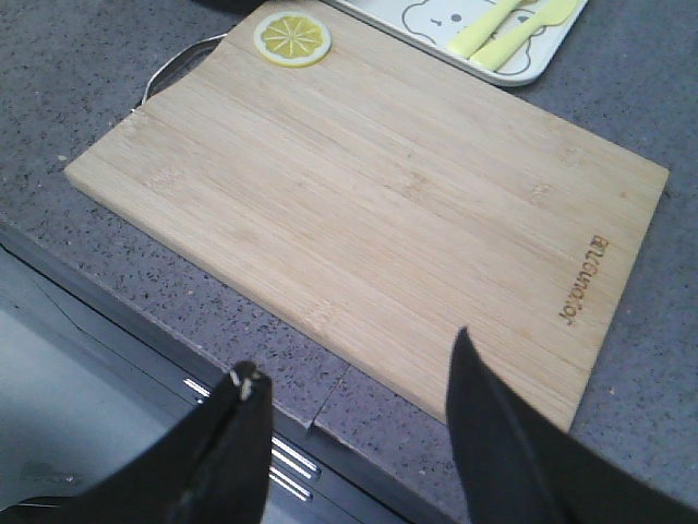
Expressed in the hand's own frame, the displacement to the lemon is 0.046 m to the left, 0.077 m up and 0.338 m forward.
